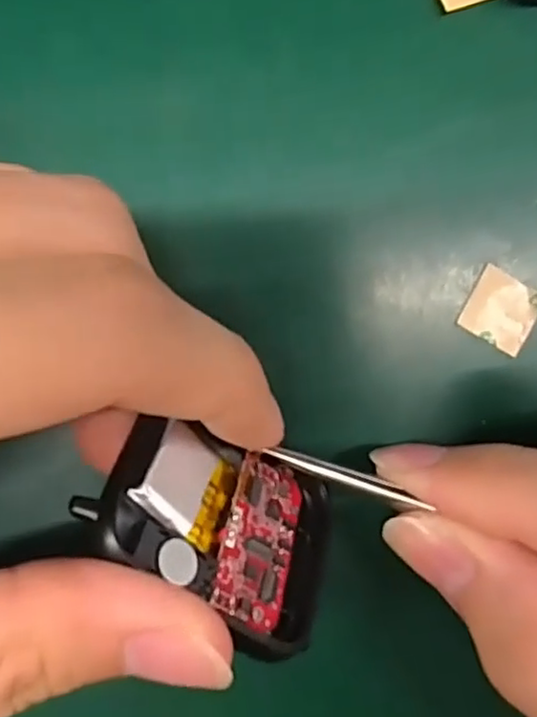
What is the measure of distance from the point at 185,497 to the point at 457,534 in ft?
0.154

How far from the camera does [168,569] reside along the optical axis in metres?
0.102

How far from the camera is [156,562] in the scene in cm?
10.2

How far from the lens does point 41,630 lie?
3.48 inches

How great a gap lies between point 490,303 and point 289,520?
63 mm

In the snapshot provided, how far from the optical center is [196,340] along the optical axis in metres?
0.089

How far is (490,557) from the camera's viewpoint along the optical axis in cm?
11.0

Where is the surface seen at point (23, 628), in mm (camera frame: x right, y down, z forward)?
(-33, 36, 88)

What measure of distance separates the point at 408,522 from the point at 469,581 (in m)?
0.014

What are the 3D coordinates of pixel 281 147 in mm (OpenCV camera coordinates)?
(6, -92, 277)

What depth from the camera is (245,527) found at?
0.118 m

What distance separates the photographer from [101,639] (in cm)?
9.1

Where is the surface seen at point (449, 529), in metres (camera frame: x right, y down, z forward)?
(0.031, 0.029, 0.114)

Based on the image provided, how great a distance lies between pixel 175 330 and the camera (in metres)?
0.084

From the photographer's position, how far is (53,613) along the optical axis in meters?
0.089

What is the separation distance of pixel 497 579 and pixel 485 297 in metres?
0.059
